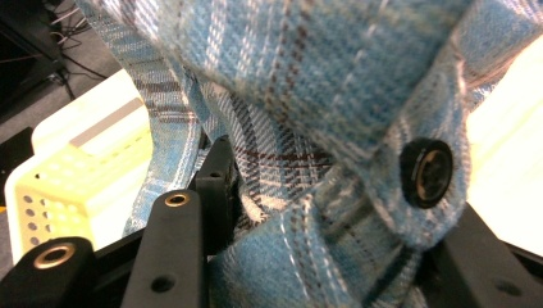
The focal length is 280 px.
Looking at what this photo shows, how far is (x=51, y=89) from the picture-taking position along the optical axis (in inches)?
52.23

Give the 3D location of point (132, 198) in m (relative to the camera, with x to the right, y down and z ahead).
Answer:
(-0.155, 0.049, 0.309)

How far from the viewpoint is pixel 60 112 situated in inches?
15.91

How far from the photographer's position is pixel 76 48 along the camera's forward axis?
56.43 inches

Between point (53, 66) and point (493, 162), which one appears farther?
point (53, 66)

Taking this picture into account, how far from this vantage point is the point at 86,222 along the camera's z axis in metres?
0.30

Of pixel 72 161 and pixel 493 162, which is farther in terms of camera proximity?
pixel 72 161

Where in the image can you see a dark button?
(427, 172)

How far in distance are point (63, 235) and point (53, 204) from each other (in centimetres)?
3.6

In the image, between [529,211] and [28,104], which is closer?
[529,211]

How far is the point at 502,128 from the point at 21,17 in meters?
1.75

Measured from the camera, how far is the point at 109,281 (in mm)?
64

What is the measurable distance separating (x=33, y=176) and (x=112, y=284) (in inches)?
10.89

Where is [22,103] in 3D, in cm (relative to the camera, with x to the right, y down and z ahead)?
(-120.1, -24.5, 132.8)

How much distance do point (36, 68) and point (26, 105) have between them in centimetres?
19.0

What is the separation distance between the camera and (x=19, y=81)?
1276mm

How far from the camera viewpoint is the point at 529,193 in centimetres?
23.7

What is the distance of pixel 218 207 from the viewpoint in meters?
0.08
